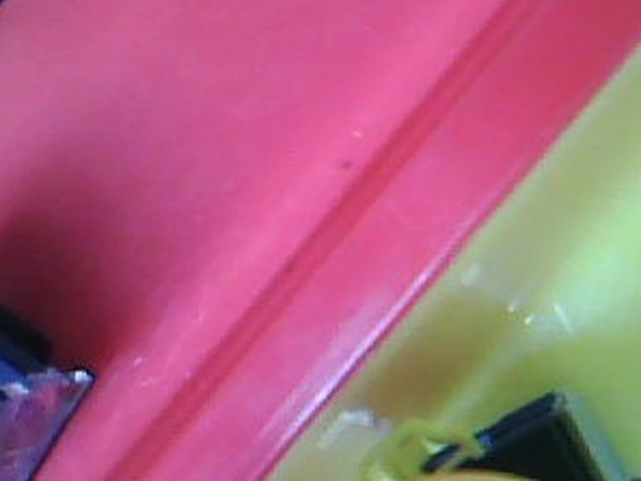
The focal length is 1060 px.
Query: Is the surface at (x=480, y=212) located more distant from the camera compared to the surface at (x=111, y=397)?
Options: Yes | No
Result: No
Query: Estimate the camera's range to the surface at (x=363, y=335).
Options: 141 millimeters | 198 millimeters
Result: 141 millimeters
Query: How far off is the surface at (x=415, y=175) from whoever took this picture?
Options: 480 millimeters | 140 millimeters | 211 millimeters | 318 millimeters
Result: 140 millimeters
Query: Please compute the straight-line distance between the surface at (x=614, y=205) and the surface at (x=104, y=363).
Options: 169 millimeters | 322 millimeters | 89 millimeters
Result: 89 millimeters
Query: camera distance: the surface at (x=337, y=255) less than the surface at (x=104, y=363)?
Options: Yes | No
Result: Yes
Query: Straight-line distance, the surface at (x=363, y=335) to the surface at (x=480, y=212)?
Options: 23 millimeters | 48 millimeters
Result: 23 millimeters
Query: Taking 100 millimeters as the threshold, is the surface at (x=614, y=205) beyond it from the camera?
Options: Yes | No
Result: Yes
